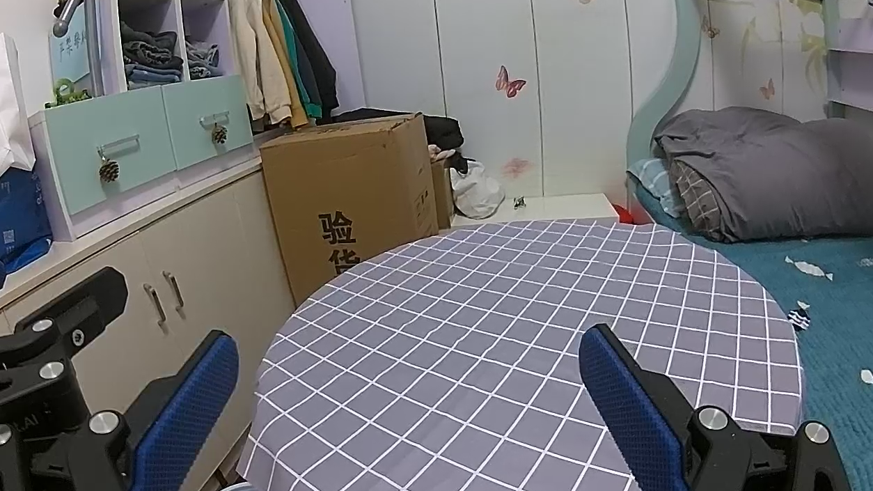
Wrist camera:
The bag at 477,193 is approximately 22.6 cm in width.
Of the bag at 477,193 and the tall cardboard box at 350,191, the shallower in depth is the tall cardboard box.
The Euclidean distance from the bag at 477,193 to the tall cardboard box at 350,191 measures 60.7 cm.
